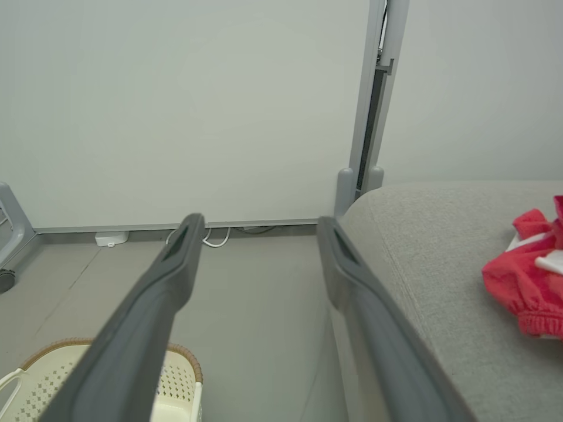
1. Is the point at column 532, row 372 further back in the scene than the point at column 19, row 309? (yes/no)
No
2. How far does the camera sit from the point at column 156, row 126?
Looks like 67.2 centimetres.
3. Distance of the point at column 326, row 144 from the lens?
It's 73.0 centimetres away.
